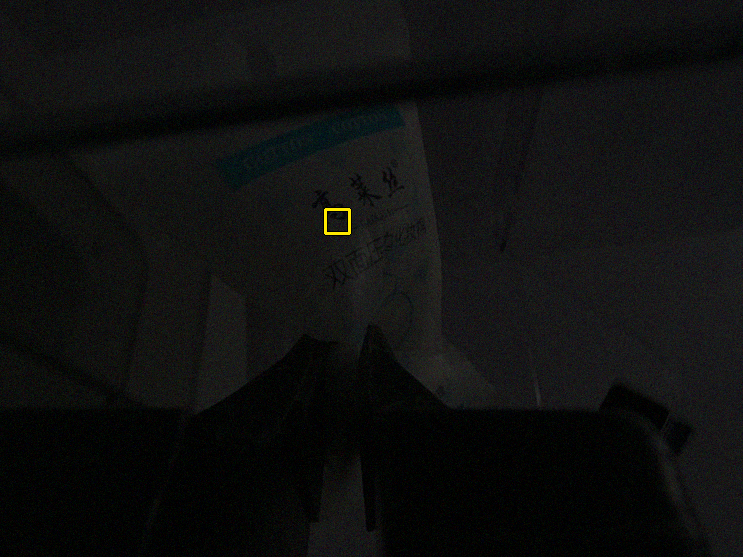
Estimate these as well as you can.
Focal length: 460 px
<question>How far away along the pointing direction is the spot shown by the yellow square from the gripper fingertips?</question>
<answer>13 mm</answer>
